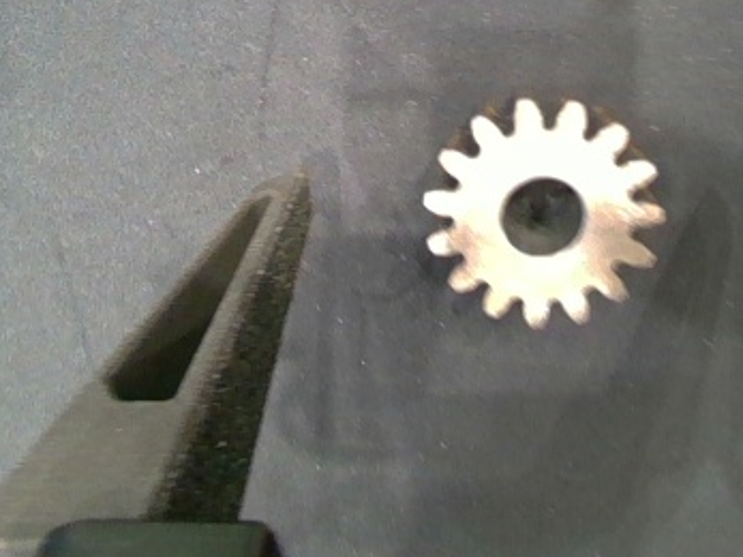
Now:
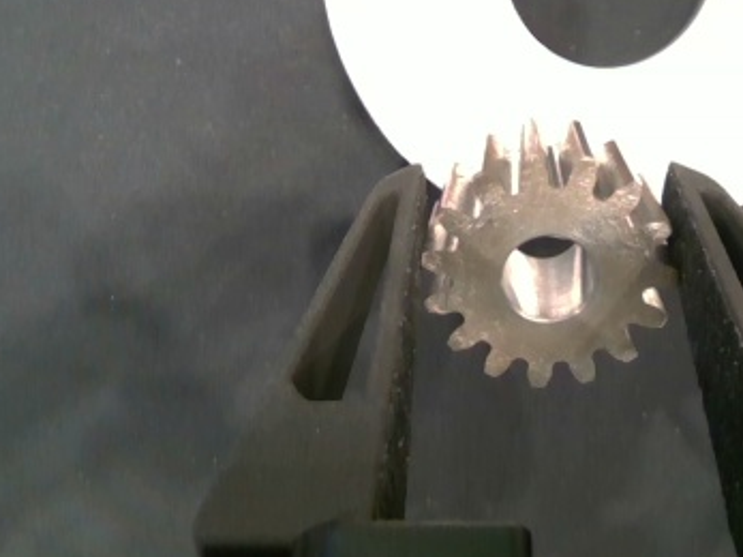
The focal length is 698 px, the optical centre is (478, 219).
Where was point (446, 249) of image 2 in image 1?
moved
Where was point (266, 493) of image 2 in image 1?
on the gripper
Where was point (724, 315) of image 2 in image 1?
on the gripper
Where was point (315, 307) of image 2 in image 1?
on the gripper
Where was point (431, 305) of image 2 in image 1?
on the gripper
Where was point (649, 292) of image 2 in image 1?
on the gripper
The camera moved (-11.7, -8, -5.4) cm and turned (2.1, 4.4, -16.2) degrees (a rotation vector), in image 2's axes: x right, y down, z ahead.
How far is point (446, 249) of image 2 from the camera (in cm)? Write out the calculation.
In image 1: it moved, so can't triangulate
Depth ≈ 10.8 cm
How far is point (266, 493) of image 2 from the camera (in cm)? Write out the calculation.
In image 1: it moves with the camera, so can't triangulate
Depth ≈ 6.7 cm
